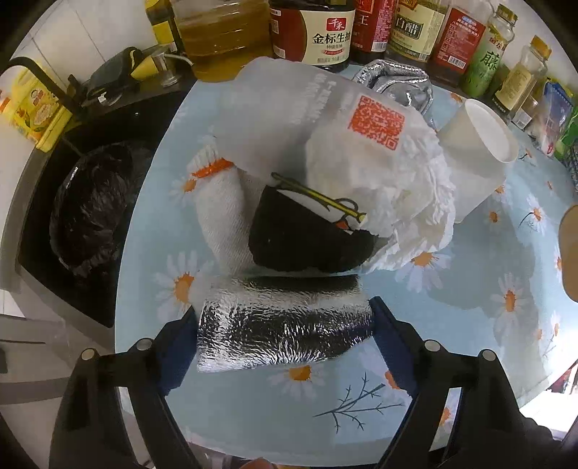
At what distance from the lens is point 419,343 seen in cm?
7.2

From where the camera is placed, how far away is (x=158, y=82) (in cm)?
24.4

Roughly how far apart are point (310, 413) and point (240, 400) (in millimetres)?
53

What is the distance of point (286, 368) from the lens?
0.458 feet

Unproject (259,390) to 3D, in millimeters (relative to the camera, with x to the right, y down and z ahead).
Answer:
(-23, 109, 135)

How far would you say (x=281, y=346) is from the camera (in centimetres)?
9.3

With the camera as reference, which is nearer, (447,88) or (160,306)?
(160,306)

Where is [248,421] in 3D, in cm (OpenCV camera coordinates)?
(-3.2, 13.9, 12.7)

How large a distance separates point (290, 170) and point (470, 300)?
0.19m

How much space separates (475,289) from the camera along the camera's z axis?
0.15 m

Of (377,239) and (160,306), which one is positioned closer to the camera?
(377,239)

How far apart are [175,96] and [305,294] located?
314mm

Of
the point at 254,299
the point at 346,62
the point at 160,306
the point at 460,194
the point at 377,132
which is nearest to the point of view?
the point at 377,132

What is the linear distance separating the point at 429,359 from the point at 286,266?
0.276ft

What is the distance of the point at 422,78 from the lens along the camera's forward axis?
112 millimetres

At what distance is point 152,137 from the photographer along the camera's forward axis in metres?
0.29

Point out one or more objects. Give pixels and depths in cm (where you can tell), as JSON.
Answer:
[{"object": "black-lined bin", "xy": [90, 205]}, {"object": "clear plastic cup", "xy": [481, 157]}, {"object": "daisy-print tabletop", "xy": [469, 324], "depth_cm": 13.8}, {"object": "black printed wrapper", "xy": [307, 234], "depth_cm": 11.3}, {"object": "foil tray", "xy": [393, 81], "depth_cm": 11.7}]

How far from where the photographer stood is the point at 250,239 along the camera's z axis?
124 mm
